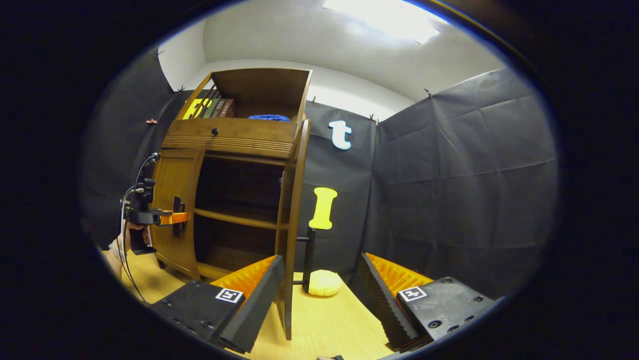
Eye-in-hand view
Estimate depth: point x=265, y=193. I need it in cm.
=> ~82.8 centimetres.
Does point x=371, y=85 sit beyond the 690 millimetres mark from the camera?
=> Yes.
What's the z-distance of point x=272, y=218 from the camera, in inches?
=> ~24.6 inches.
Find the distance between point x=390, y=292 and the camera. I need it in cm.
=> ~7.1 centimetres.
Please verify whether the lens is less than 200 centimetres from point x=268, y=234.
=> Yes.
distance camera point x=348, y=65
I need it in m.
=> ~1.606 metres.
